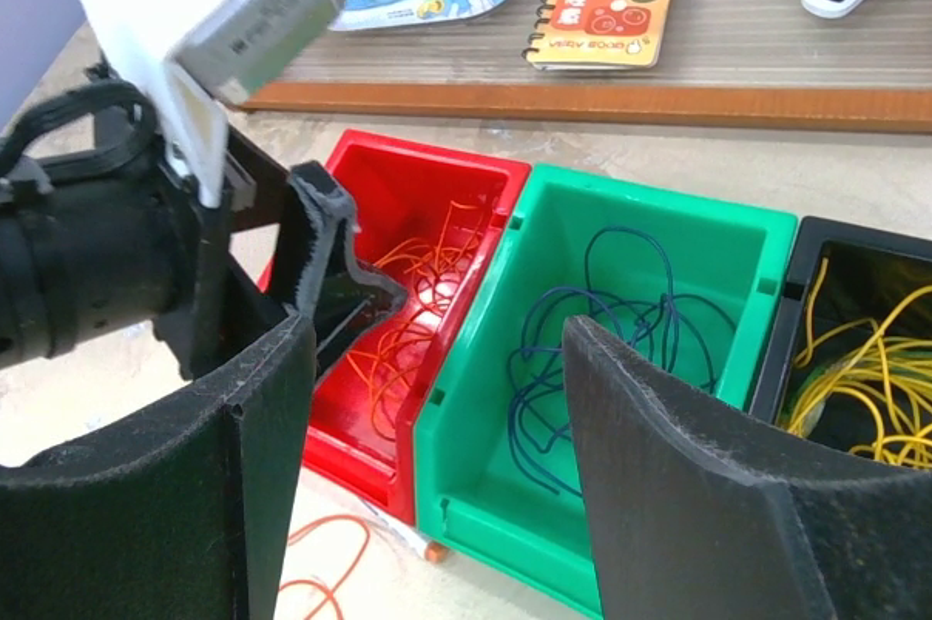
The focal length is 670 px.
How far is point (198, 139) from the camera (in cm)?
17.1
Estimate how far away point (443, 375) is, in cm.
29.6
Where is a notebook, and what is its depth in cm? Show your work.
Pixel: (602, 14)
Edges: (540, 7), (667, 7)
Apparent size = 667 - 540 = 127 px
True size ~ 8.1 cm
Depth = focal length * true size / apparent size = 670 * 8.1 / 127 = 42.7 cm
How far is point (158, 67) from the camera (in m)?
0.15
